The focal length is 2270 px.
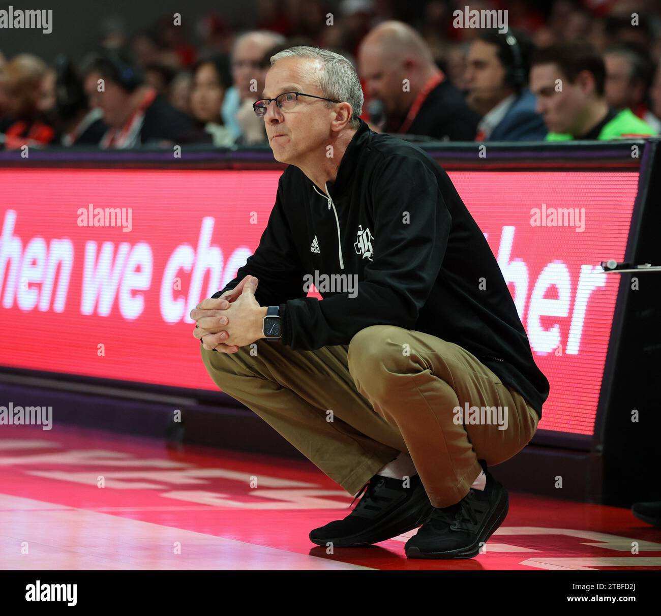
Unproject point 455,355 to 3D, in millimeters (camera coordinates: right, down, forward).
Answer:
(350, 133, 6375)

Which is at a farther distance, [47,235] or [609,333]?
[47,235]

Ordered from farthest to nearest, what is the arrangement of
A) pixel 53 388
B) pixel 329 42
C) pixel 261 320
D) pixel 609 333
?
pixel 329 42 > pixel 53 388 > pixel 609 333 > pixel 261 320

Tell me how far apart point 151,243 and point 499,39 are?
10.7ft

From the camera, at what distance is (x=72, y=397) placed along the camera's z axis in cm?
1163

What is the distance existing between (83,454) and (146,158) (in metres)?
1.81

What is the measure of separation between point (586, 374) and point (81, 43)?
74.5 feet

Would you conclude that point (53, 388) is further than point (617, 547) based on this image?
Yes

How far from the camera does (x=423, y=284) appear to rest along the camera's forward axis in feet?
20.3

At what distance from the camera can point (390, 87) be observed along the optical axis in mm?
13664

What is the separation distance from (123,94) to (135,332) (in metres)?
5.77

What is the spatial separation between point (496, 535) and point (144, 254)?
4.16 meters

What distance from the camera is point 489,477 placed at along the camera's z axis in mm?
6777

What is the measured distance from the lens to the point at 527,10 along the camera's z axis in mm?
25328

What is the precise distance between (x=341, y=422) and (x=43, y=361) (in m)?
5.09

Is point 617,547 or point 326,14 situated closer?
point 617,547

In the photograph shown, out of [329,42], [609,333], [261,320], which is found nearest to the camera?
[261,320]

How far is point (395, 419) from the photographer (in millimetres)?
6250

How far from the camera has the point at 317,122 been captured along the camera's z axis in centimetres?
665

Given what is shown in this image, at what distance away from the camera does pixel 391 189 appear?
6.34 metres

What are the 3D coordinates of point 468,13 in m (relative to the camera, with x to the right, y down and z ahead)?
(1.36, -2.90, 22.37)

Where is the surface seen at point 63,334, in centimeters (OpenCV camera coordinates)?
(-138, 14, 1177)

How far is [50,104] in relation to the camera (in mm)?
21219
